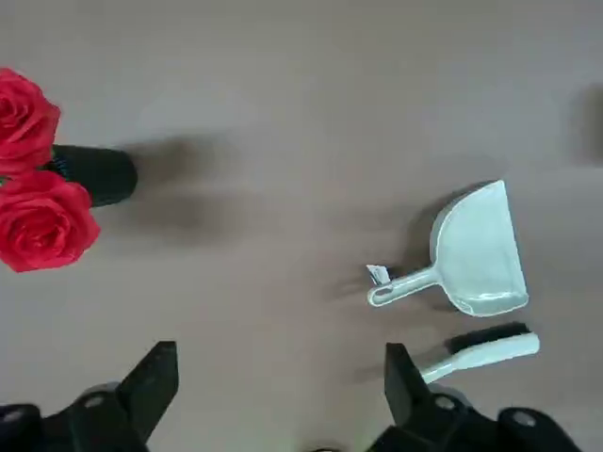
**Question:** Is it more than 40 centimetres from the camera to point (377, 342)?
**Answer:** Yes.

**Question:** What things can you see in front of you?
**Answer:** I can see red roses in a dark vase, a white dustpan, a small brush and the two black fingers of my gripper.

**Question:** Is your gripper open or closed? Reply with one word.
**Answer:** Open

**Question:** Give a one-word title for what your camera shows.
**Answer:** Housekeeping

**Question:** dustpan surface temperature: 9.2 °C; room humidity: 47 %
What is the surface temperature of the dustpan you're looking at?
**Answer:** The dustpan's surface temperature is 9.2 °C.

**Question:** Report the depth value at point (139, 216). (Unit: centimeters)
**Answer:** About 65.5 centimetres.

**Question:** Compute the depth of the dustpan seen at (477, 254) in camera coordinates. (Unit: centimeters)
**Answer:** About 64.8 centimetres.

